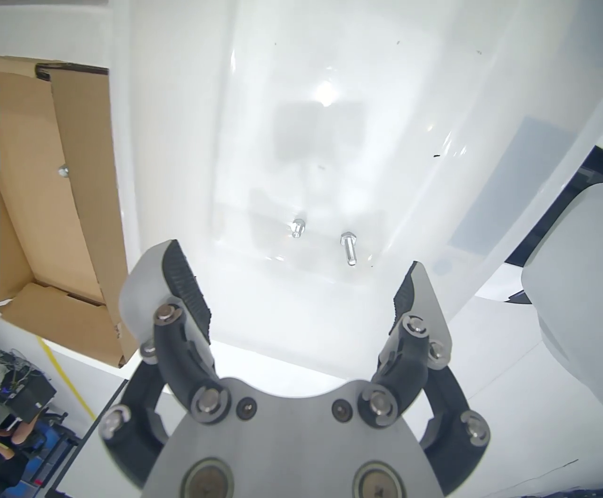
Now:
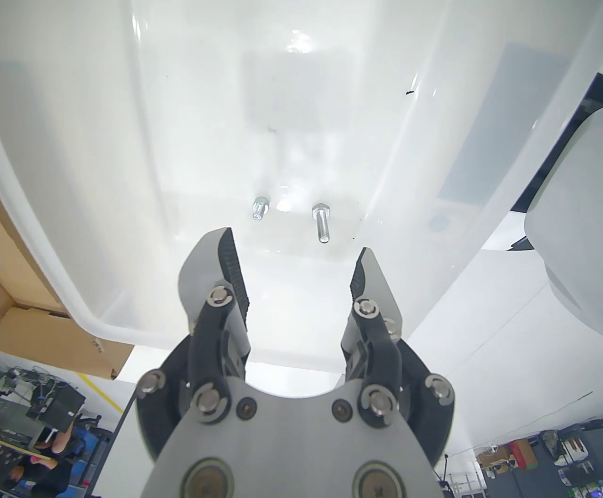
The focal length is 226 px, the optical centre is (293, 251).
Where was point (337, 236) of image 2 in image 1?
[360, 262]
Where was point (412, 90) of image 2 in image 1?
[441, 153]
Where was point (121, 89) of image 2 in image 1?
[205, 115]
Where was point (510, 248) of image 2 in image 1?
[508, 300]
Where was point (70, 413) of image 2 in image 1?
[38, 404]
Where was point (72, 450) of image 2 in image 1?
[31, 444]
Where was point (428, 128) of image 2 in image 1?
[447, 185]
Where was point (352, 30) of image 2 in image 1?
[399, 104]
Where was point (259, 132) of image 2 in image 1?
[310, 167]
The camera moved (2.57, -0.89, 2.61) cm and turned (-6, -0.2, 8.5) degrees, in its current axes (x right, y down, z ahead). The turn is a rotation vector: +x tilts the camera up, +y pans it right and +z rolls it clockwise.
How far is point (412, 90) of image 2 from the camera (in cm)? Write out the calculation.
In image 1: (441, 153)
Lens distortion: too large to triangulate
Estimated depth ≈ 13.1 cm
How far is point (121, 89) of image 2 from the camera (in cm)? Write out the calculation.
In image 1: (205, 115)
Lens distortion: too large to triangulate
Estimated depth ≈ 13.6 cm
